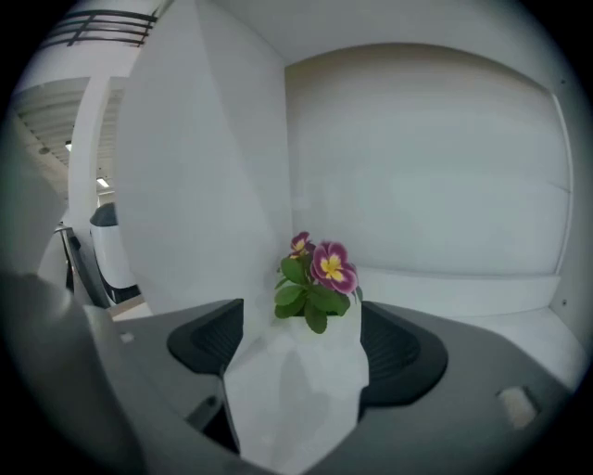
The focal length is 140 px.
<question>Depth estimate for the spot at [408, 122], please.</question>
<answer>15.4 cm</answer>
